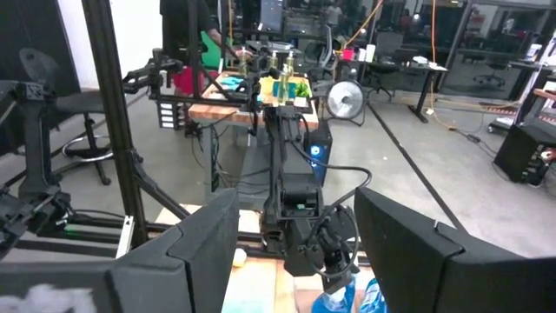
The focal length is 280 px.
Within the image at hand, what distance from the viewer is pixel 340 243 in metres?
0.50

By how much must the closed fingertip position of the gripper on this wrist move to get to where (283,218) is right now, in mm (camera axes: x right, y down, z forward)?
(2, 87, 356)

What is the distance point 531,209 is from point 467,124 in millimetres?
2166

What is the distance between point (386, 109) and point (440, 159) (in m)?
1.62

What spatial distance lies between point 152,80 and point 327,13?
11.401 feet

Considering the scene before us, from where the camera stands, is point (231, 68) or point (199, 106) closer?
point (199, 106)

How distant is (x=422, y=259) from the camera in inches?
2.61

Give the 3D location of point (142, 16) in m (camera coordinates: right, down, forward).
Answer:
(-1.518, -1.553, 3.175)

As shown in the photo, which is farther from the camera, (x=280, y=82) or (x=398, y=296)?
(x=280, y=82)

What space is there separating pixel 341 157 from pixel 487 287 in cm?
311.1

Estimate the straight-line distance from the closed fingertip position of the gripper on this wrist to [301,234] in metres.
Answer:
0.35

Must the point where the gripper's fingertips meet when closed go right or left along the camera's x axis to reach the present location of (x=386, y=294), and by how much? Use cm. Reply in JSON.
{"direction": "right", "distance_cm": 2.3}

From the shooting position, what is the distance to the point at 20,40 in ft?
8.02

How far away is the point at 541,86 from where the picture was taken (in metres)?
3.23

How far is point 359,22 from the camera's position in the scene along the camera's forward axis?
4371 millimetres

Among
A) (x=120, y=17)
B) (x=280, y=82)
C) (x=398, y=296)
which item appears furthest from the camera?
(x=120, y=17)

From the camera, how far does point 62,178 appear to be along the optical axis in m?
2.33

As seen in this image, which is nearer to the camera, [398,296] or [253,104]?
[398,296]

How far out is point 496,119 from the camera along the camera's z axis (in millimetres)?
4235

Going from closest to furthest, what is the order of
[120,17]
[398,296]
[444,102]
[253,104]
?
[398,296] → [253,104] → [120,17] → [444,102]

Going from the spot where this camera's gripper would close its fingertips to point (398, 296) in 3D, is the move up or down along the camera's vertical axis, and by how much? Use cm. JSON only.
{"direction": "down", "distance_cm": 2.1}

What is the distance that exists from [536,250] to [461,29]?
3.79 metres

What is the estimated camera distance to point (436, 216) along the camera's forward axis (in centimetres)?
233.8

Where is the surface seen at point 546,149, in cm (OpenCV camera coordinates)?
(263.9, -3.9, 273.4)

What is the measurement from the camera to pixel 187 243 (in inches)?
2.53

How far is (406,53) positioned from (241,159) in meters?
2.91

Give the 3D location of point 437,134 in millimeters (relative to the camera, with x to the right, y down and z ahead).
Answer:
(2243, -275, 3905)
